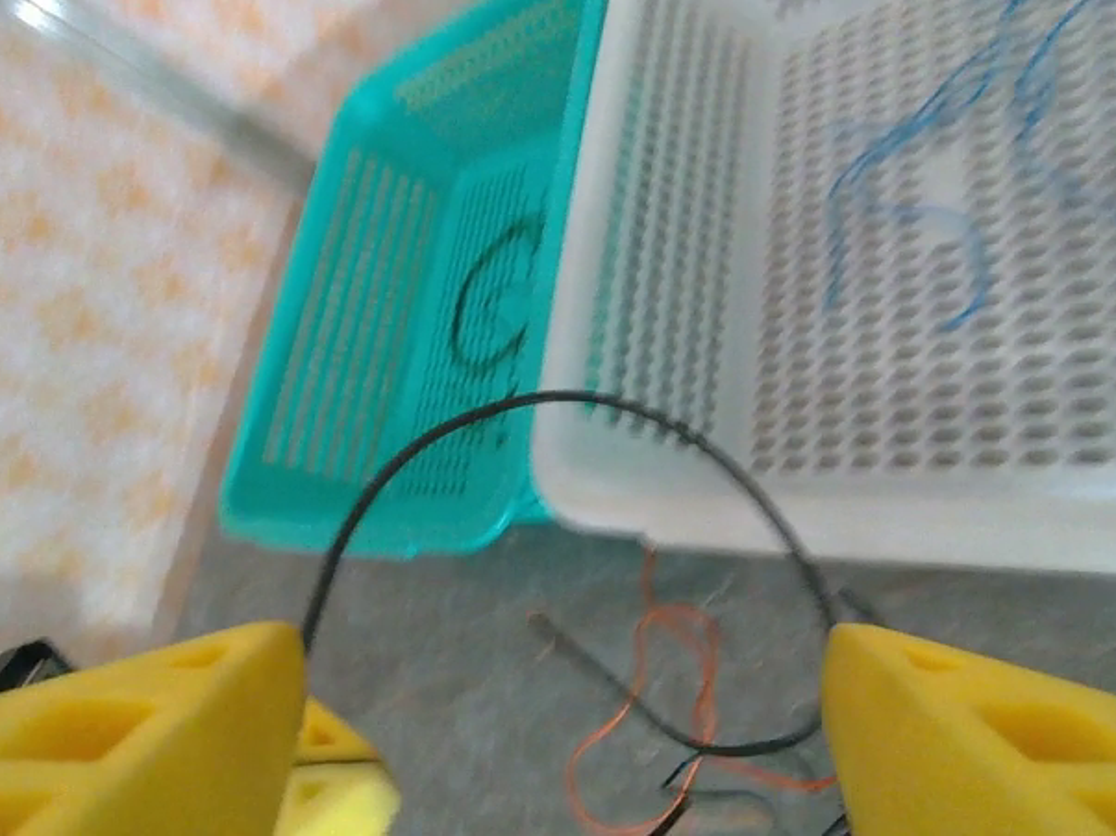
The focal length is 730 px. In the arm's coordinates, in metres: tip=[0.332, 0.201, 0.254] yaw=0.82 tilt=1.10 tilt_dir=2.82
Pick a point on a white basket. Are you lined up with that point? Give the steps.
White basket: pixel (918, 430)
Going straight down, the gripper lands at: (985, 729)
Error right in the image: about 0.005 m (measured in the arm's xy plane; from this camera angle, the point appears left of the landing spot)
Error up in the image: about 0.111 m
Image right, in the arm's axes = (cos(yaw), sin(yaw)) = (cos(0.82), sin(0.82)) = (0.682, 0.731)
Image up, in the arm's axes = (-sin(yaw), cos(yaw)) = (-0.731, 0.682)
Move = error right * image right + error up * image up = 0.005 * (0.682, 0.731) + 0.111 * (-0.731, 0.682) = (-0.078, 0.079) m
New position = tip + move = (0.332, 0.201) + (-0.078, 0.079) = (0.254, 0.280) m
Length of the move = sqrt((-0.078)^2 + 0.079^2) = 0.111 m
Lined up (within 0.02 m)? 0.111 >= 0.02, so no
